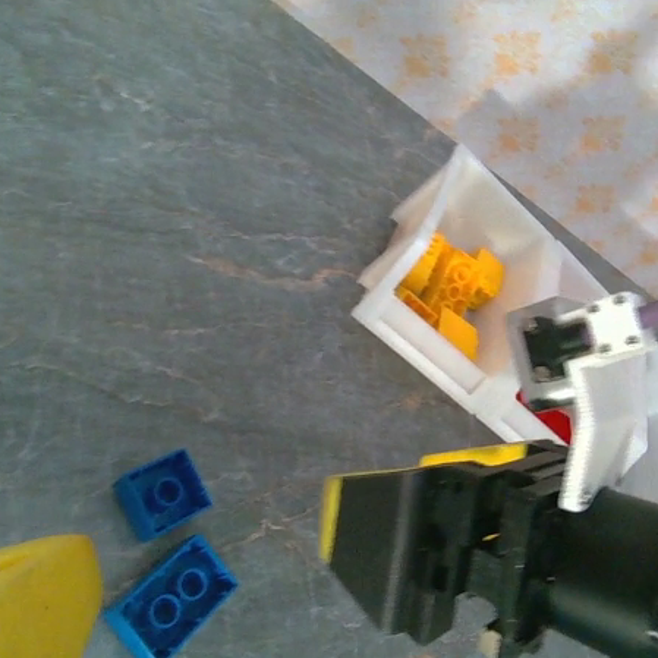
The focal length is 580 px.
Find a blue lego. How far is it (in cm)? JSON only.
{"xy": [169, 604], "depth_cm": 25.4}
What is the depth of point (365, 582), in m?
0.204
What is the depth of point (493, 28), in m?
0.562
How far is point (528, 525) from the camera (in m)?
0.184
